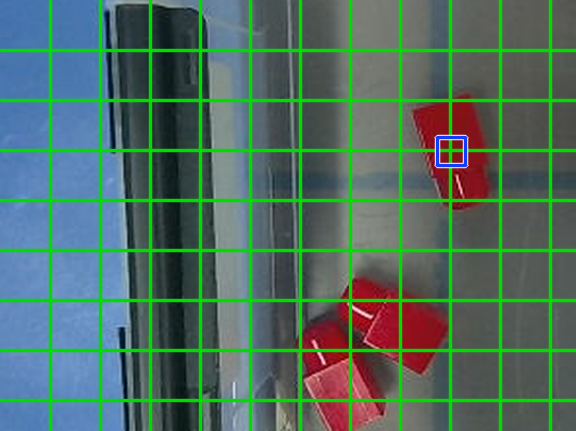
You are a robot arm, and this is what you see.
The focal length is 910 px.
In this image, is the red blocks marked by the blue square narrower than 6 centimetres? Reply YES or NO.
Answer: YES
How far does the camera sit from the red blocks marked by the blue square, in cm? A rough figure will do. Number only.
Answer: 47
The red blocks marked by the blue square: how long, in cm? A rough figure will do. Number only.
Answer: 6
